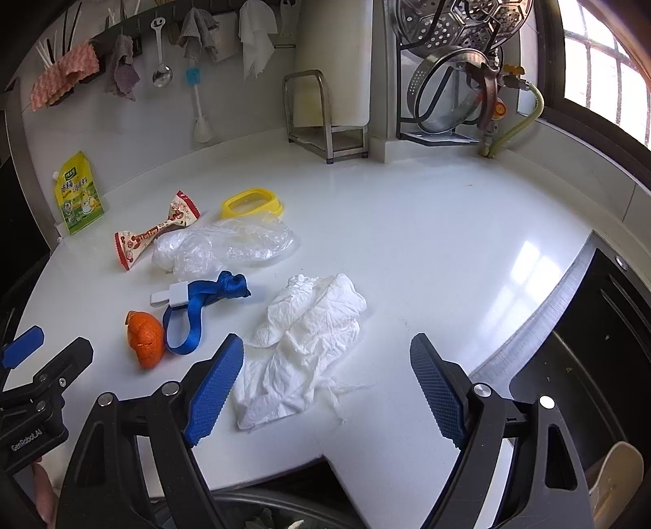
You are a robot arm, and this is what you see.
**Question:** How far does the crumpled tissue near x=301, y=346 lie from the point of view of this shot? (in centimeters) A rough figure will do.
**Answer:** 14 cm.

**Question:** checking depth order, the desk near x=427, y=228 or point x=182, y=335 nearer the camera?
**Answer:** Point x=182, y=335 is nearer the lens.

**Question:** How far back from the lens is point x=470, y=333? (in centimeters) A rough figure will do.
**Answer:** Depth: 15 cm.

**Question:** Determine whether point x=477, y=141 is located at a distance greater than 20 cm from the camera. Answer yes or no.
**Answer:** yes

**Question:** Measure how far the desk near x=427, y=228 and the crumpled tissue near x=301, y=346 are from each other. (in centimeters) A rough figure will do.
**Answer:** Looks like 18 cm.

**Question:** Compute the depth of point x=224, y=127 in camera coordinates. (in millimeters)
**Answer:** Looks like 451 mm.

